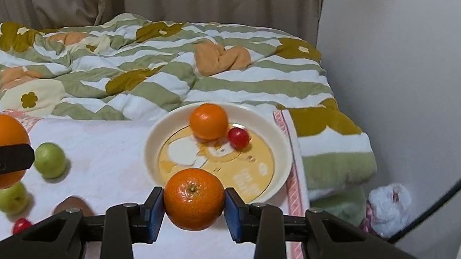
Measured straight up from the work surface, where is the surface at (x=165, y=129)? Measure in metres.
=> 0.019
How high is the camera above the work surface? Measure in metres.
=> 0.277
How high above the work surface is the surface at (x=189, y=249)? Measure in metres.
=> 0.000
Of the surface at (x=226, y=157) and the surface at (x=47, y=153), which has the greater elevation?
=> surface at (x=47, y=153)
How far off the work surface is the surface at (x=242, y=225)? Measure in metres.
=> 0.181
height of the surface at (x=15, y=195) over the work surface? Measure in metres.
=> 0.036
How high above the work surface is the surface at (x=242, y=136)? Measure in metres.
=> 0.026
